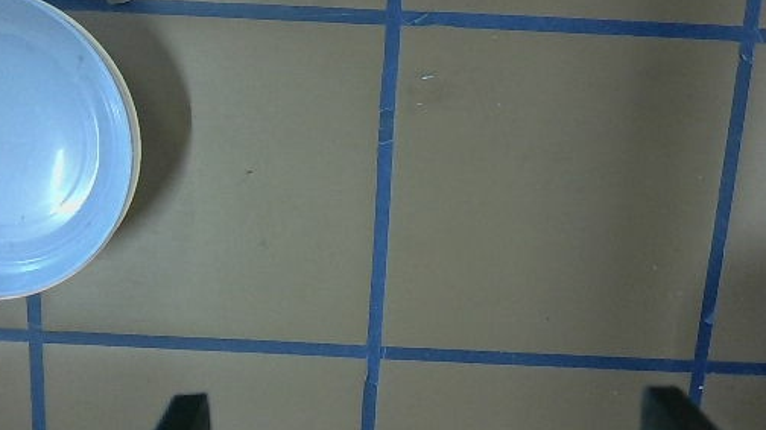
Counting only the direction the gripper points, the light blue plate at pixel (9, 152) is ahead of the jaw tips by 323 mm.
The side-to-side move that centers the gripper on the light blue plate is 257 mm to the left.
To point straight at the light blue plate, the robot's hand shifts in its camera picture up.
